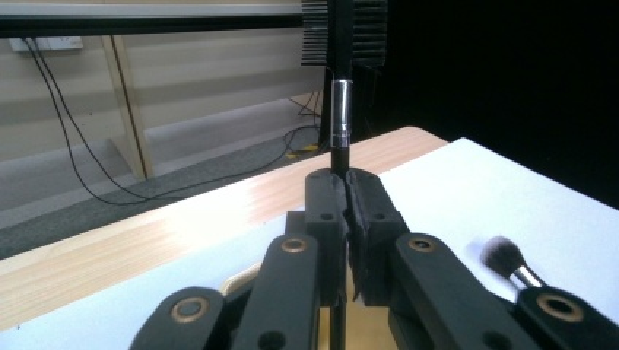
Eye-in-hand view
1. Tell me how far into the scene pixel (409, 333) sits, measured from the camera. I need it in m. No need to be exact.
0.07 m
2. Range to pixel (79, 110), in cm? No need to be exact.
110 cm
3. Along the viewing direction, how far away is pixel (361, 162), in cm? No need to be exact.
48 cm
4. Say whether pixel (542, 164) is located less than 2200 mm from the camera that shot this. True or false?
True
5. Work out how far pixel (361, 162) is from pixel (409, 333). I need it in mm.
421 mm
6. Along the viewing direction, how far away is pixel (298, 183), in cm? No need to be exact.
42 cm
